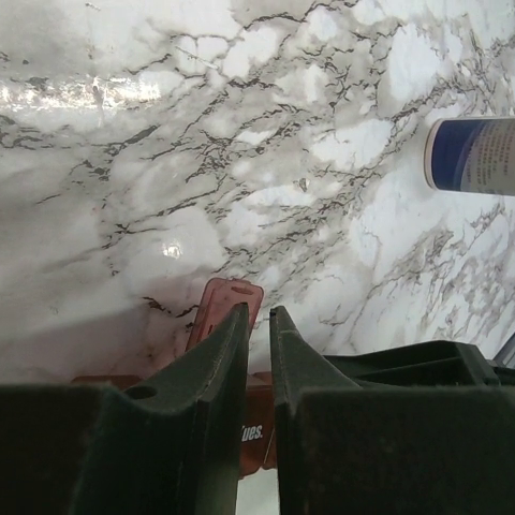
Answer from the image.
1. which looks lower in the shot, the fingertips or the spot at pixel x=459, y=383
the spot at pixel x=459, y=383
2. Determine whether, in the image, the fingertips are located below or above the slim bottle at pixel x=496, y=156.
below
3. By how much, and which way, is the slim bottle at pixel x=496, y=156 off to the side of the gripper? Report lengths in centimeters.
14.2 cm right
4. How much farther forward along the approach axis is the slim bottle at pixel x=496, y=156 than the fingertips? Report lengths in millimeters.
about 134 mm
